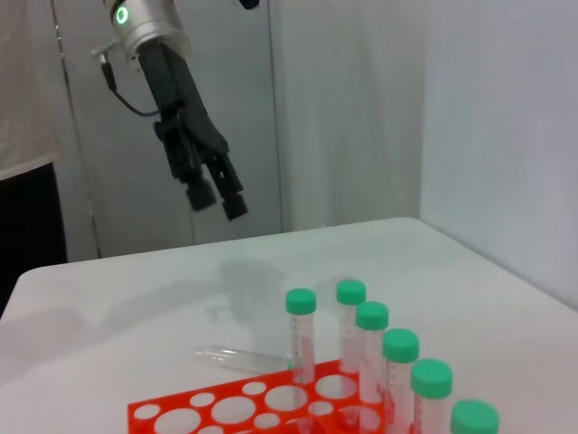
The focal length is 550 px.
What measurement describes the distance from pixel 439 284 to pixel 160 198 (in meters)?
1.52

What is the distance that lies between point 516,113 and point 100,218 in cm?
165.6

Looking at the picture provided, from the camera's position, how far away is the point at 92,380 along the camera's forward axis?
496mm

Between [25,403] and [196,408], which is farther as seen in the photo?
[25,403]

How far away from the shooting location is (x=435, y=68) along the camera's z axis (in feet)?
2.72

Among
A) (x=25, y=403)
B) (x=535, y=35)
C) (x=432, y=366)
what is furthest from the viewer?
(x=535, y=35)

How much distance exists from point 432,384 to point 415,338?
41 millimetres

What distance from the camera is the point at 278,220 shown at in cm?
218.3

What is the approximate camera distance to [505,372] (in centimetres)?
49.6

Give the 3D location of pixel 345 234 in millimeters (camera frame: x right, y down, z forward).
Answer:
(78, 25, 847)

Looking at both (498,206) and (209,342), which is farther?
(498,206)

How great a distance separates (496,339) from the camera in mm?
551

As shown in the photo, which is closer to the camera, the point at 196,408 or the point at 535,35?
the point at 196,408

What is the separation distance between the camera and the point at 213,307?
24.56 inches

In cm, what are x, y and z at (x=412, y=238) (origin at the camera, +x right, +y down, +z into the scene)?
(17.7, 3.0, 82.7)

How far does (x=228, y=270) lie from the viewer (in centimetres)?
72.1

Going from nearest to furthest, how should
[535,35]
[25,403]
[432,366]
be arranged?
[432,366]
[25,403]
[535,35]

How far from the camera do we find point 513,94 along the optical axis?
0.67 metres

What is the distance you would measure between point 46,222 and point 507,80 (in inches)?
35.60

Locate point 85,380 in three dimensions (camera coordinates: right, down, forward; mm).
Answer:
(-188, 145, 496)

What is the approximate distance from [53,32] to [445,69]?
1.43 metres

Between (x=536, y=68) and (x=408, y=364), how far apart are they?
0.45 meters

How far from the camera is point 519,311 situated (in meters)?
0.61
